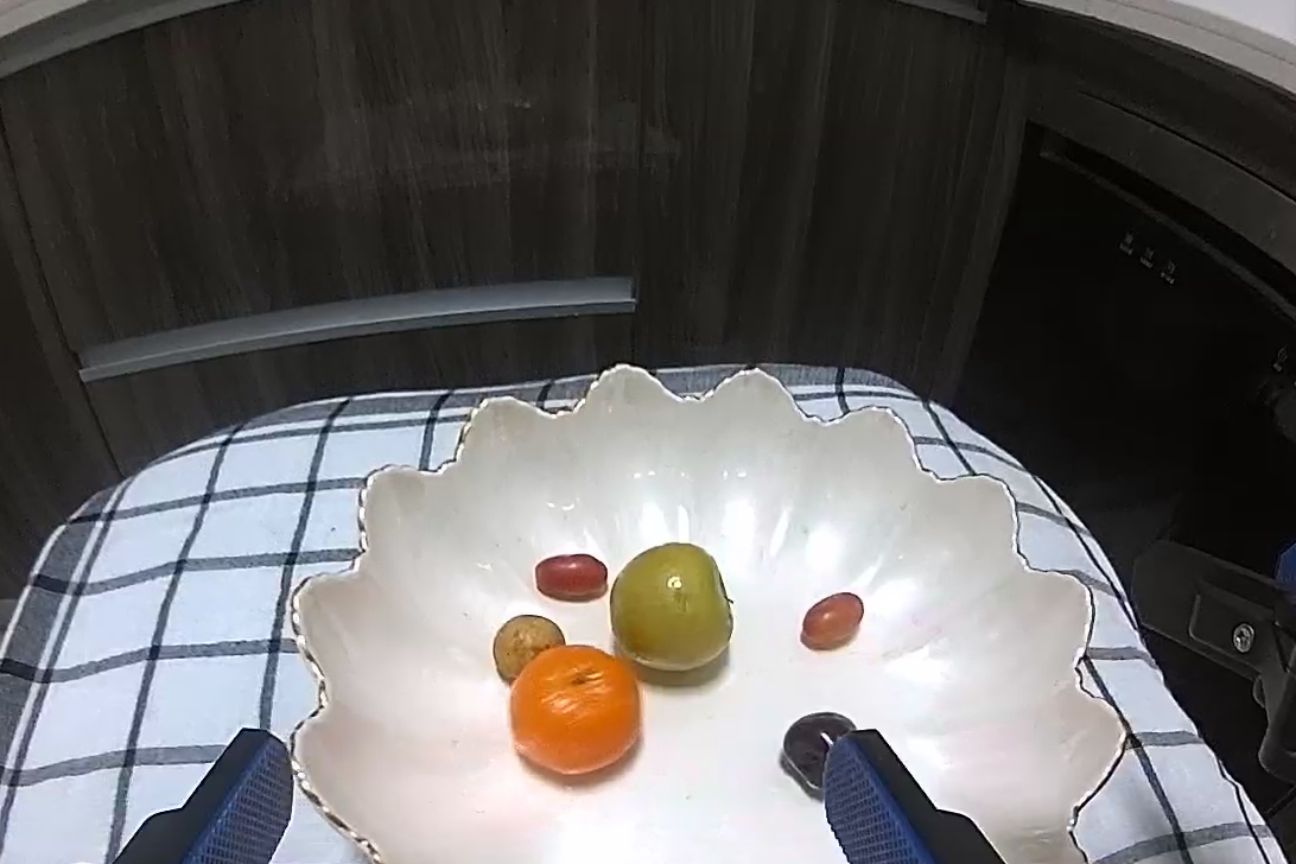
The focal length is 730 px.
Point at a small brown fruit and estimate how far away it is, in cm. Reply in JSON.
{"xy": [526, 648], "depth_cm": 27.1}
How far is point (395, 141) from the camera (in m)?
0.552
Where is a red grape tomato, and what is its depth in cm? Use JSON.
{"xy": [570, 575], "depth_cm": 30.4}
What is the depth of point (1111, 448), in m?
0.534
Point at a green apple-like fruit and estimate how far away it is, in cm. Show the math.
Position in the image: (671, 607)
Edge pixels: (609, 613), (731, 613)
Size in the image = 731 - 609 = 122 px
Physical size ≈ 4.5 cm
Depth = focal length × physical size / size in the image = 730 × 4.5 / 122 = 26.9 cm
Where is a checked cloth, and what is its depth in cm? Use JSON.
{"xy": [188, 586], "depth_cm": 32.0}
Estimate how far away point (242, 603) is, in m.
0.315
